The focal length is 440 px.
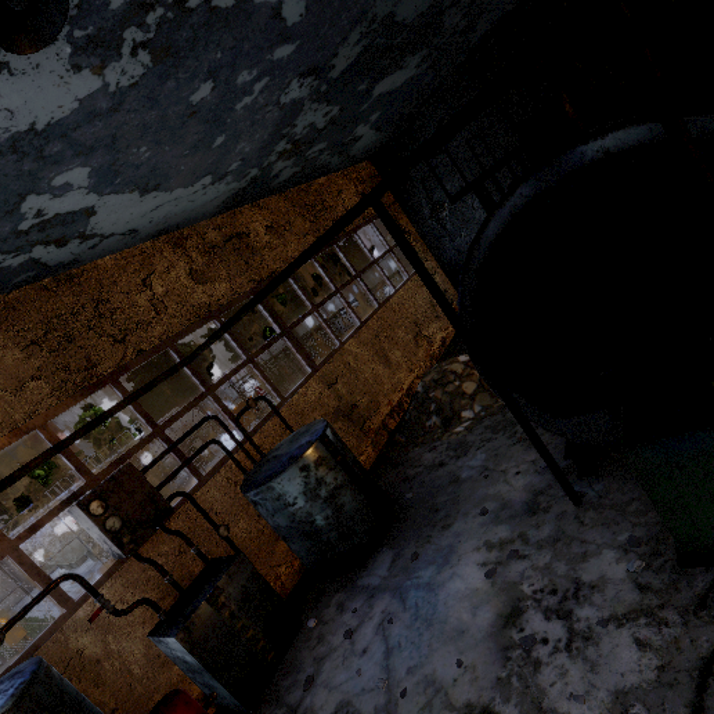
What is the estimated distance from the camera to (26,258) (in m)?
6.34

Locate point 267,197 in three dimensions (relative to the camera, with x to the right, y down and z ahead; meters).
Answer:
(-2.39, -4.21, 12.11)

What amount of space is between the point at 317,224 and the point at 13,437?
9420mm

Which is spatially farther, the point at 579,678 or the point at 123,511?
the point at 123,511

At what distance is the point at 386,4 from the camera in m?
7.28

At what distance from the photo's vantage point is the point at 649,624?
3805 mm

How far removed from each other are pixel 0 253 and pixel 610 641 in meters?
8.20

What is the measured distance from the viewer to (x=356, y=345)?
12.3 metres

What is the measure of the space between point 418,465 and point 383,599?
3350 millimetres

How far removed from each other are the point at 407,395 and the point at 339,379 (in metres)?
2.66

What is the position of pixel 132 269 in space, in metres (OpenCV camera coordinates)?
(-4.27, -1.63, 8.46)

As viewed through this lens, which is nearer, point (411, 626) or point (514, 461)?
point (411, 626)

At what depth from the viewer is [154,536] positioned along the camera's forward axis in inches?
268

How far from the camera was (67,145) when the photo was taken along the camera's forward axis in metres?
4.93

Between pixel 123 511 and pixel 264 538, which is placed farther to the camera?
pixel 264 538

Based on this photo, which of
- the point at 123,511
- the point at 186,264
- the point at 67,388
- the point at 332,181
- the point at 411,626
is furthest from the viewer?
the point at 332,181

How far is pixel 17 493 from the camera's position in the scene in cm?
3342

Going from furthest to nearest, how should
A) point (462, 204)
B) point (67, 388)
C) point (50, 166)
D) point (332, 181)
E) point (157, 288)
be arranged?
1. point (462, 204)
2. point (332, 181)
3. point (157, 288)
4. point (67, 388)
5. point (50, 166)

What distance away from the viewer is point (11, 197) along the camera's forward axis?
5.01 meters

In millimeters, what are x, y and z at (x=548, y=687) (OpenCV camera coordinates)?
(1738, 3000, 3843)

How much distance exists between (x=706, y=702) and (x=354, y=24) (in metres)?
8.91

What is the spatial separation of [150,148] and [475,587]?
281 inches

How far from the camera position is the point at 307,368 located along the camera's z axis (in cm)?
1073
